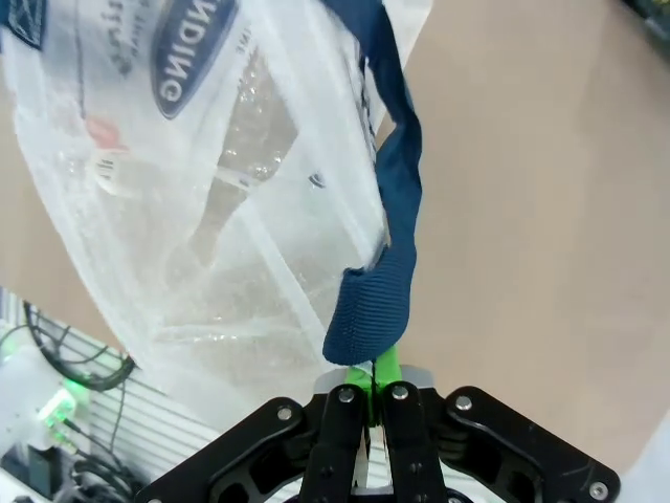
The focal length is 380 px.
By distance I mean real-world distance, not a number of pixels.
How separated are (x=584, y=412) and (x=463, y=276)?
23.0 cm

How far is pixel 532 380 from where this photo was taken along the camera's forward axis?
320 mm

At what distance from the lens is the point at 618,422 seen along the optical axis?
340 millimetres

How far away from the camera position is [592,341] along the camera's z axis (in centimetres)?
31.5

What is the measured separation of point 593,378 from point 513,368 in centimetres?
10.9

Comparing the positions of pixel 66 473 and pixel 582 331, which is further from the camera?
pixel 66 473

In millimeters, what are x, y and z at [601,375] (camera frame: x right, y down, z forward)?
(278, 125, 324)

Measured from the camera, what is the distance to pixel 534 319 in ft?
1.010

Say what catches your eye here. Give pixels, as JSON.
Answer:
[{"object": "navy strap", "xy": [397, 200]}]

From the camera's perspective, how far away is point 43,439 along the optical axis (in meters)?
0.419

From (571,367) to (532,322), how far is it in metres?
0.077

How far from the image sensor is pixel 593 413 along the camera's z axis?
0.334m

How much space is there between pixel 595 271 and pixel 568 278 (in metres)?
0.032

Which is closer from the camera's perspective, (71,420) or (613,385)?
(613,385)

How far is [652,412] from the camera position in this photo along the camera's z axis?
340 mm

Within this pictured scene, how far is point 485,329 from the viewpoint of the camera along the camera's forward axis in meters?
0.309

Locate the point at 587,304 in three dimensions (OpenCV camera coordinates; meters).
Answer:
(0.235, 0.044, 0.307)
